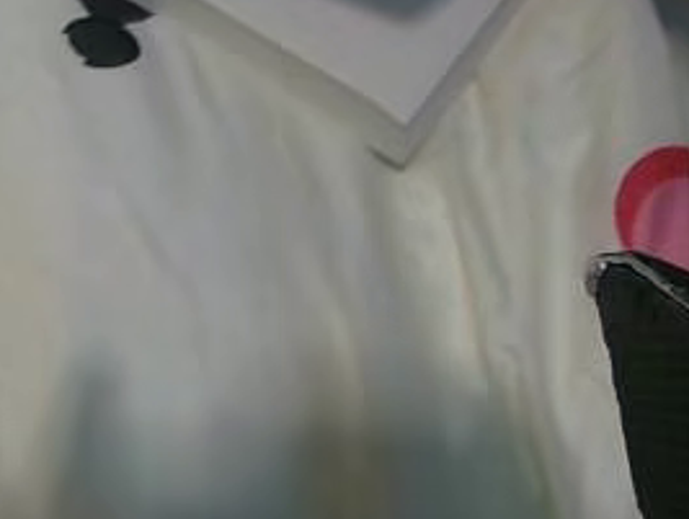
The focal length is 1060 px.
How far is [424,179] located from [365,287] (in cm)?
3.7

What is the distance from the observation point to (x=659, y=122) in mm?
246

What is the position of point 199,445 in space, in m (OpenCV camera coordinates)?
(-0.025, 0.032, 0.185)

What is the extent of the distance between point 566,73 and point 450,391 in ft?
0.298

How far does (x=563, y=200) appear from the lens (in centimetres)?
23.2

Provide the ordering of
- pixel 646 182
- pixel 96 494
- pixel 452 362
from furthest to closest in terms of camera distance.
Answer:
pixel 646 182 > pixel 452 362 > pixel 96 494

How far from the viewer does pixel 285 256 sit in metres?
0.208

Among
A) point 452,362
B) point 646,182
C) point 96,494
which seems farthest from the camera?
point 646,182

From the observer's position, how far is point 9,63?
222 millimetres

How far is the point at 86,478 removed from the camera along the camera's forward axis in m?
0.180

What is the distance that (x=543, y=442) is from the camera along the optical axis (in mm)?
204

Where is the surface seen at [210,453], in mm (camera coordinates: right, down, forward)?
(-23, 34, 185)

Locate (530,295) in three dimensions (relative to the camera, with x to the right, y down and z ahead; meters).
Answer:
(0.037, 0.007, 0.218)

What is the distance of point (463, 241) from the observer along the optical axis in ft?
0.738

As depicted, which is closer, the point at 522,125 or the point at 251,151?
the point at 251,151

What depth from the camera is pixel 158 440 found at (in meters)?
0.184

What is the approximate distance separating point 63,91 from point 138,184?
0.030 m

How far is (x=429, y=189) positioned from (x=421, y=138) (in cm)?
1.4

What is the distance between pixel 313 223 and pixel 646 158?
77 millimetres

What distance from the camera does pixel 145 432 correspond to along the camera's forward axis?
7.27 inches

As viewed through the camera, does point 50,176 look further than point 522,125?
No

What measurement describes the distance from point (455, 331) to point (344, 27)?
0.077 m

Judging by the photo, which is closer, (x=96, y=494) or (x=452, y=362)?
(x=96, y=494)
